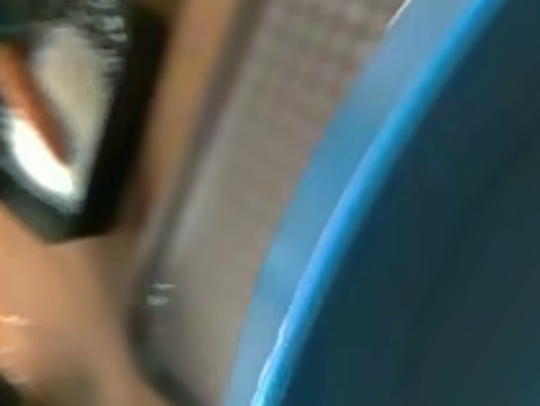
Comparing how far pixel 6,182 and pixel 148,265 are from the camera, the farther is pixel 6,182.
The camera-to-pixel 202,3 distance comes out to 55.8 centimeters.
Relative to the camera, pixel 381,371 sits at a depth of 10.9 centimeters.
